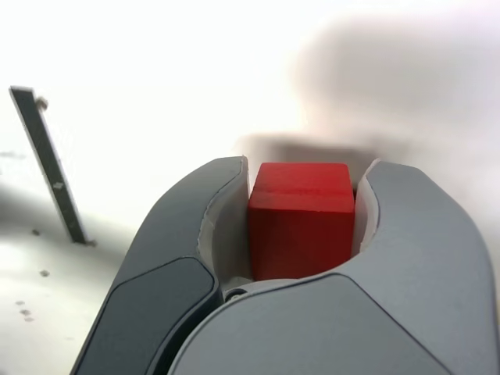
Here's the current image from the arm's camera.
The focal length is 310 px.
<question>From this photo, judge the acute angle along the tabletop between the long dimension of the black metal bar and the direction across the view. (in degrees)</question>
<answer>89</answer>
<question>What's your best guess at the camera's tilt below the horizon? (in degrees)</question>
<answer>55</answer>
